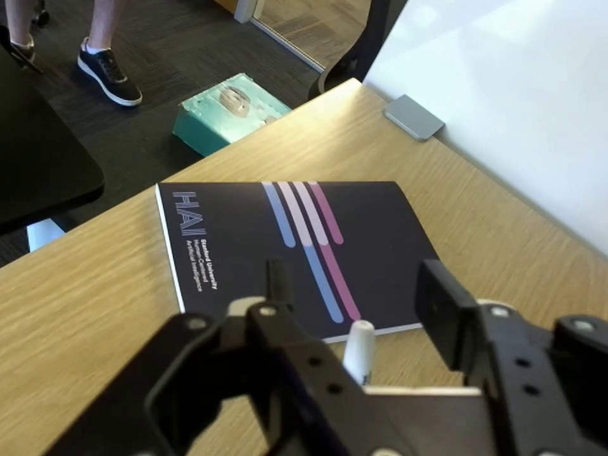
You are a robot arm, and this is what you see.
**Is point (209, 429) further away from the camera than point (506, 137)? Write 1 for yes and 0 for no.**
0

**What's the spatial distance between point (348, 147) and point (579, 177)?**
9.0 in

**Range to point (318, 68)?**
83.4 in

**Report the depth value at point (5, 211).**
13.1 in

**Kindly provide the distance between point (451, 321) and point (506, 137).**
15.9 in

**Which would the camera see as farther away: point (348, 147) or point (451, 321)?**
point (348, 147)

